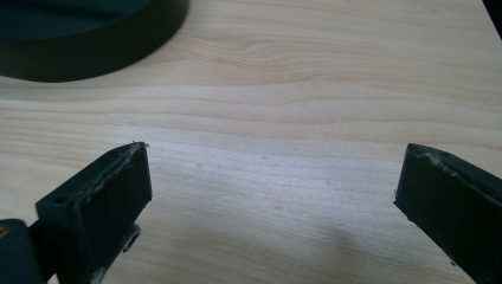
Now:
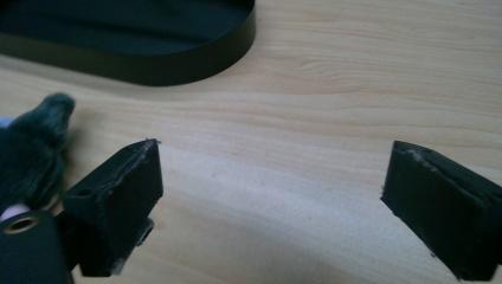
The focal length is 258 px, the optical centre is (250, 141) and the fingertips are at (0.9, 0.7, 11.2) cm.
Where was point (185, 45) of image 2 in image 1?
[96, 23]
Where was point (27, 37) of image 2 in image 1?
out of view
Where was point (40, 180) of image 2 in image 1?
out of view
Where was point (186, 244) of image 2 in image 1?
out of view
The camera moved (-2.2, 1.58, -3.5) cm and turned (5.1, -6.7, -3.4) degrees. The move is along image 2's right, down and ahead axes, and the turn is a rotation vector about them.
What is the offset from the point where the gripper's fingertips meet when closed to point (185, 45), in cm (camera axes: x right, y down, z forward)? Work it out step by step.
Same point in image 1: (96, 23)
Lens distortion: small
With the camera's turn undone = (96, 23) rotated by (-5.1, 6.7, 3.4) degrees = (145, 48)
Disparity in x = 145 - 185 = -40 px
Pixels from centre = 145 - 250 = -105 px
Depth = (focal length * move right - pixels from centre * move ahead) / disparity = (258 * (-2.2) - (-105) * (-3.5)) / (-40) = (-567.6 - 367.5) / (-40) = -935.1 / (-40) = 23.4 cm
Right of the camera = (x - centre x) * depth / focal length = (185 - 250) * 23.4 / 258 = -5.9 cm
Down from the camera = (y - centre y) * depth / focal length = (45 - 141) * 23.4 / 258 = -8.7 cm
Offset = (right, down, depth) - fingertips = (-5.9, -8.7, 23.4) - (0.9, 0.7, 11.2) = (-6.8, -9.4, 12.2) cm
Would the fingertips close on that exact spot? no
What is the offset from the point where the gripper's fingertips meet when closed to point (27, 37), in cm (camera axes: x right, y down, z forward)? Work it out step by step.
Same point in image 1: out of view, so can't triangulate
Depth by eye ≈ 20.1 cm
Right of the camera ≈ -17.5 cm
Down from the camera ≈ -8.2 cm
Offset = (right, down, depth) - fingertips = (-17.5, -8.2, 20.1) - (0.9, 0.7, 11.2) = (-18.4, -8.9, 8.9) cm
Would the fingertips close on that exact spot? no
